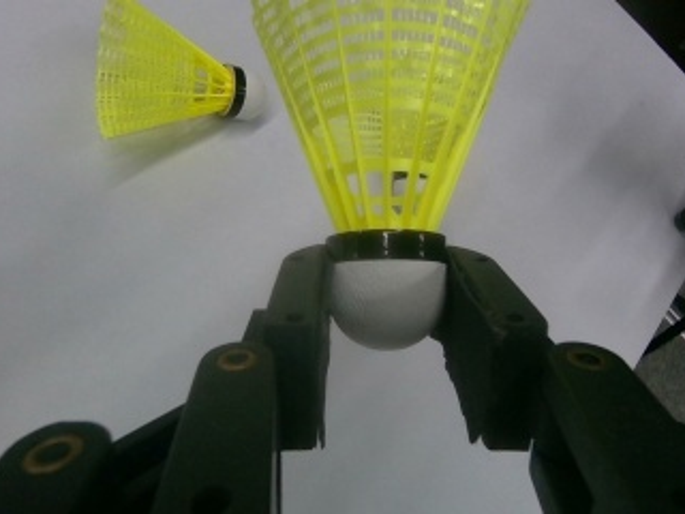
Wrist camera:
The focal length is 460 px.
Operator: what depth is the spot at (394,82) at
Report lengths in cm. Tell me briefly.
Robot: The z-distance from the camera to the spot at (394,82) is 7.7 cm.
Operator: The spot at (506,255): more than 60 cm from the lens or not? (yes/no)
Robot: no
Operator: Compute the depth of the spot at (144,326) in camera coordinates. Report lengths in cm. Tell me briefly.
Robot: Relative to the camera, the spot at (144,326) sits at a depth of 20.4 cm.
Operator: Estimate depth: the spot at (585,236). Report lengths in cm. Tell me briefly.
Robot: The estimated depth of the spot at (585,236) from the camera is 31.6 cm.
